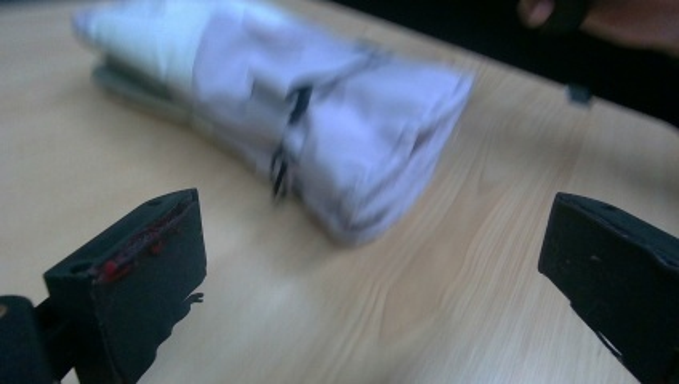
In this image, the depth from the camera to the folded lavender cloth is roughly 18.9 cm.
